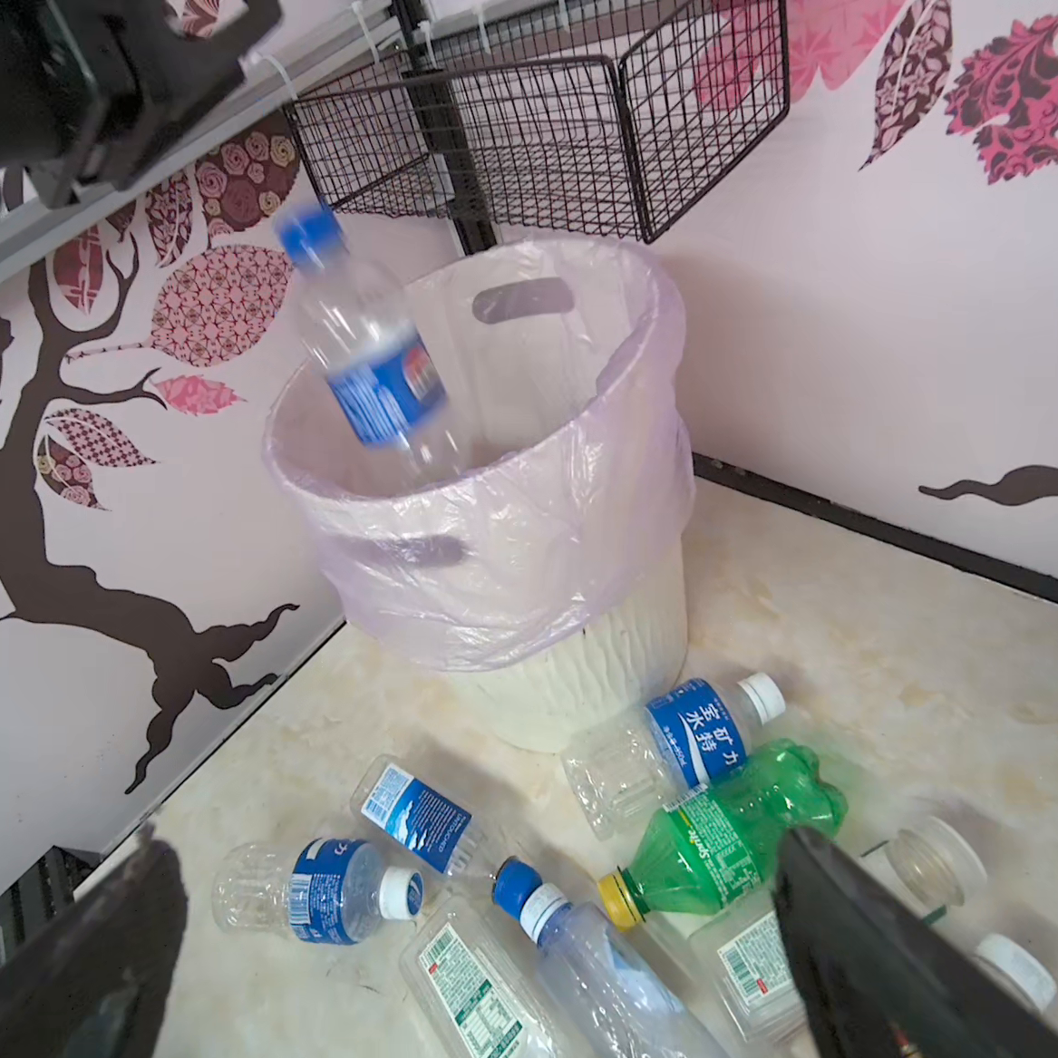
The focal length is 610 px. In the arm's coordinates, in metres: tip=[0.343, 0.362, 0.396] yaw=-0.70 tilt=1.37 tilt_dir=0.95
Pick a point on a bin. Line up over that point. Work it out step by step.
Bin: at (573, 583)
Spot straight below the gripper: below the picture
Offset right in the picture: about 0.008 m
Offset up in the picture: about 0.183 m
Picture right, in the arm's axes = (cos(yaw), sin(yaw)) = (cos(-0.70), sin(-0.70)) = (0.765, -0.644)
Picture up, in the arm's axes = (-sin(yaw), cos(yaw)) = (0.644, 0.765)
Move = offset right * picture right + offset up * picture up = 0.008 * (0.765, -0.644) + 0.183 * (0.644, 0.765) = (0.124, 0.135) m
Target = tip + move = (0.343, 0.362) + (0.124, 0.135) = (0.467, 0.497) m
Distance to move = sqrt(0.124^2 + 0.135^2) = 0.183 m
Lined up to begin with (within 0.02 m)? 0.183 >= 0.02, so no
